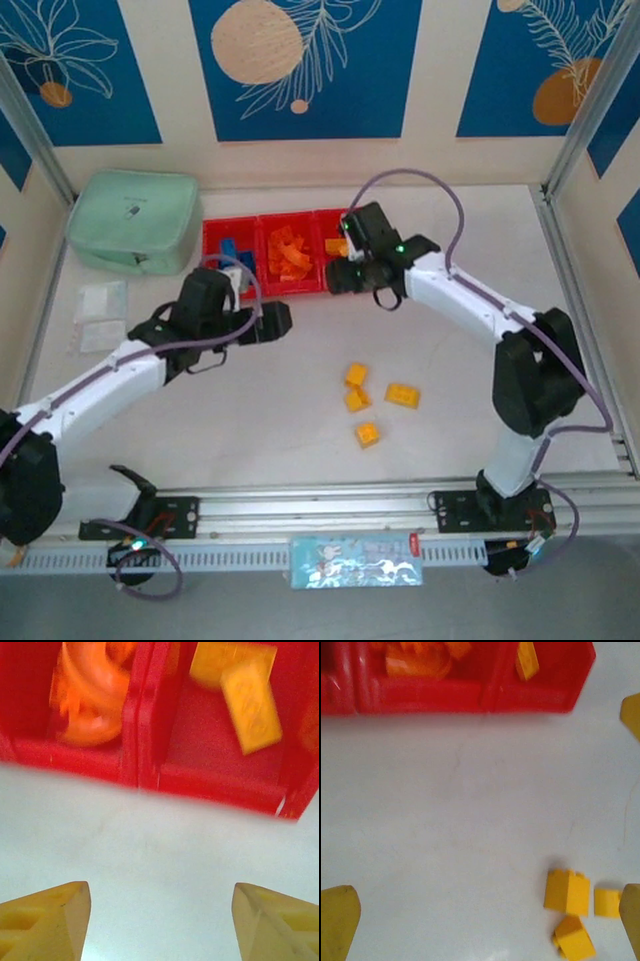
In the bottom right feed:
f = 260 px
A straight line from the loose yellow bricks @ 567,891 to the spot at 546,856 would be 4.5 cm long.
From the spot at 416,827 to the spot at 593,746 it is 28.3 cm.
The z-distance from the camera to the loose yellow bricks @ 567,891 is 25.7 cm.
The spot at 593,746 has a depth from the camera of 37.4 cm.
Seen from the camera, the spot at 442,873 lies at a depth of 22.9 cm.
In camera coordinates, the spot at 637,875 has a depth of 36.5 cm.
